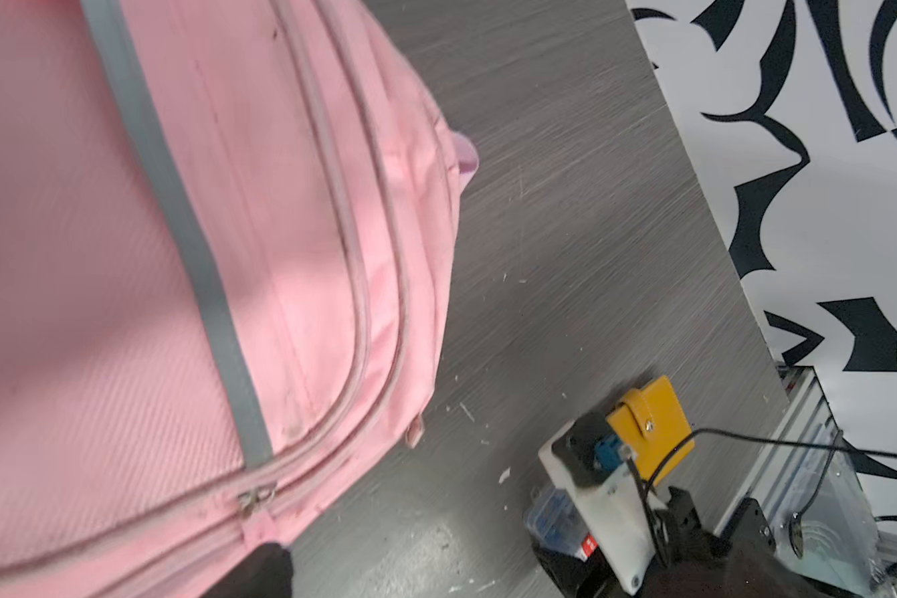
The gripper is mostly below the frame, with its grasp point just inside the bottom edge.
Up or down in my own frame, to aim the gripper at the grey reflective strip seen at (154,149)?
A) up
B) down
A) up
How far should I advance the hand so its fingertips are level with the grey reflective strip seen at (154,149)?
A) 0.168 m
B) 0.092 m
B) 0.092 m
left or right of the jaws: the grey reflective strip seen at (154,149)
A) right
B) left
B) left
